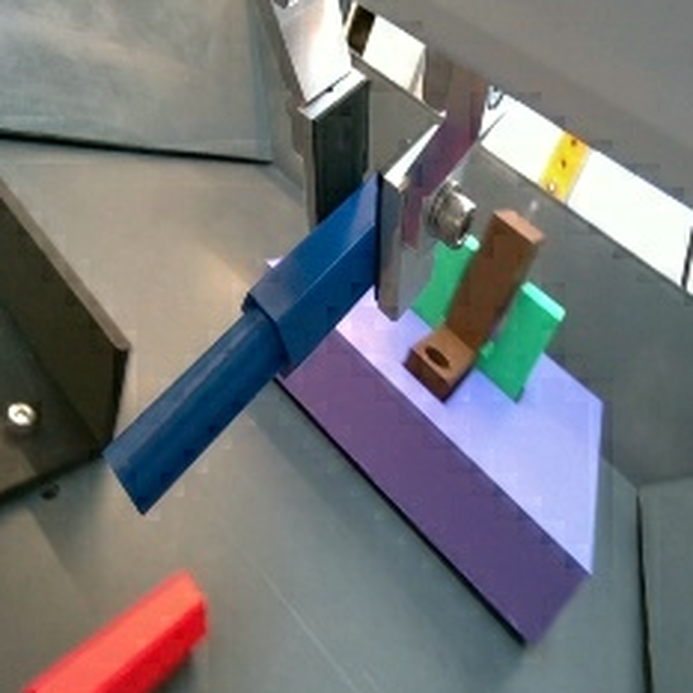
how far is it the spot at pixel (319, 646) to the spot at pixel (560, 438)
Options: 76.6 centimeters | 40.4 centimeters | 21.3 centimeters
21.3 centimeters
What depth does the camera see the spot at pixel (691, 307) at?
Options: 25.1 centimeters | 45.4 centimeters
45.4 centimeters
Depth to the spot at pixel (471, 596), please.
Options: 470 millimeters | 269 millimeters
269 millimeters
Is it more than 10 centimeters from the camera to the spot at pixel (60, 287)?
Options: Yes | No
Yes
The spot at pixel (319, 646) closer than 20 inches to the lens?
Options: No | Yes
Yes
